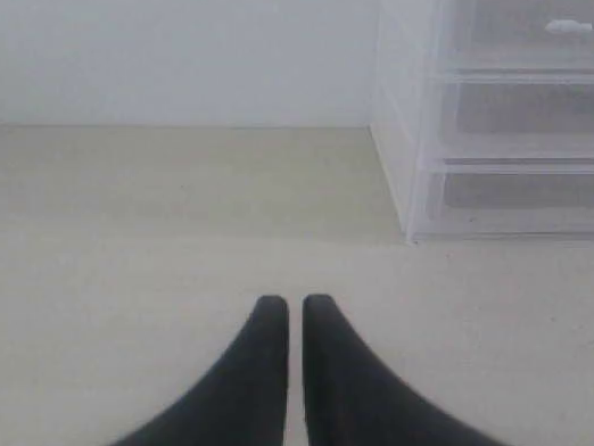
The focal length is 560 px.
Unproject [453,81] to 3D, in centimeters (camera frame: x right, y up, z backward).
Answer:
(11.5, 10.4, -41.1)

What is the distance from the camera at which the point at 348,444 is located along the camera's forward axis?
0.204 feet

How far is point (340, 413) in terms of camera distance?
0.233 ft

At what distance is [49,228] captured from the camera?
1.621 ft

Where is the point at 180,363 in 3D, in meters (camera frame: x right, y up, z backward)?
(-0.075, -0.090, -0.364)

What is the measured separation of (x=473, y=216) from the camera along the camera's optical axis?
47.4 centimetres

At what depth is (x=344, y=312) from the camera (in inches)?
15.88

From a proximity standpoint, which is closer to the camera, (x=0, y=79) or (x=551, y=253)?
(x=551, y=253)

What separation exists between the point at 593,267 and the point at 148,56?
1.624 feet

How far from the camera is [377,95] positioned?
618mm

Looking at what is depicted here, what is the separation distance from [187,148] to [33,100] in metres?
0.20

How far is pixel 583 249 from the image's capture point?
472 mm

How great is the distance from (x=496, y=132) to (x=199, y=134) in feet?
1.16

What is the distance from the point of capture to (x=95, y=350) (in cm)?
37.3

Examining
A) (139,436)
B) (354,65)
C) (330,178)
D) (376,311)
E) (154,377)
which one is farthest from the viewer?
(354,65)

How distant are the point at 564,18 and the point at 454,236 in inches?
7.32

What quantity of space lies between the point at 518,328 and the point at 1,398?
1.097 feet

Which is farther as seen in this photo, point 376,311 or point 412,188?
point 412,188

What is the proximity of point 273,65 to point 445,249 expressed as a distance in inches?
11.89

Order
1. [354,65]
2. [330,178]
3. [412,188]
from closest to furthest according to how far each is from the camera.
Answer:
[412,188] < [330,178] < [354,65]

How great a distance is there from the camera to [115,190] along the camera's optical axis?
55.0 cm

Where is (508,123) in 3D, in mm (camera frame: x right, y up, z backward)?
(164, 78, -436)

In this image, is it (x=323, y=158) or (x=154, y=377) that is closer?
(x=154, y=377)
